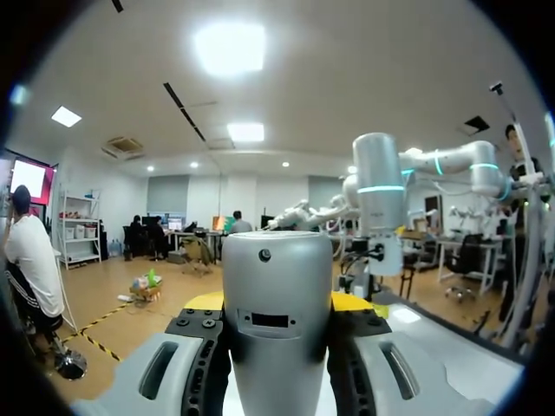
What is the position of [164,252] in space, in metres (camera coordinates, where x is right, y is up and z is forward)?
(-3.075, -0.996, 4.024)

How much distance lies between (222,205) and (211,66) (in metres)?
3.776

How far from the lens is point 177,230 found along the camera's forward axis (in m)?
4.415

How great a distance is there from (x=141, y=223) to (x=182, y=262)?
1.880 metres

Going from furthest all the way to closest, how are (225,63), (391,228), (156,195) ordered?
(156,195), (225,63), (391,228)

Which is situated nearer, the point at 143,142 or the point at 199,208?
the point at 143,142

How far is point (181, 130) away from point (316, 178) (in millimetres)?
3520

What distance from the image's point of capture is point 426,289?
206.2 cm

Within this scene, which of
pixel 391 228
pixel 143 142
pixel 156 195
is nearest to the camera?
pixel 391 228

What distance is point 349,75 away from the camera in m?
1.495

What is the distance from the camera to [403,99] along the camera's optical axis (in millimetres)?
1632

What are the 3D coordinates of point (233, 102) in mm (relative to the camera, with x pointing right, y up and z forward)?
(-651, 1509, 2084)

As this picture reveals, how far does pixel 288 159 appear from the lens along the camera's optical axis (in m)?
4.141

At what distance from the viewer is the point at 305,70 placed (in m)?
1.502

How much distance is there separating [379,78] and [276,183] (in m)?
3.747

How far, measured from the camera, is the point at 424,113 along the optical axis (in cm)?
177.0

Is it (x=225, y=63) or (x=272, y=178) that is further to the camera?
(x=272, y=178)

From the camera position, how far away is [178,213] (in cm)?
458.7

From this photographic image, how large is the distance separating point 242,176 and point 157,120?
2.871 meters

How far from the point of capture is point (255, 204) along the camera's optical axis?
15.778 ft

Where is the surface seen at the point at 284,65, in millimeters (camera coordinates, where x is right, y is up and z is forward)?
(29, 1543, 1435)

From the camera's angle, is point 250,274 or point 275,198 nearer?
point 250,274

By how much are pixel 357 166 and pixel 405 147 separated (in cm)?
387.0
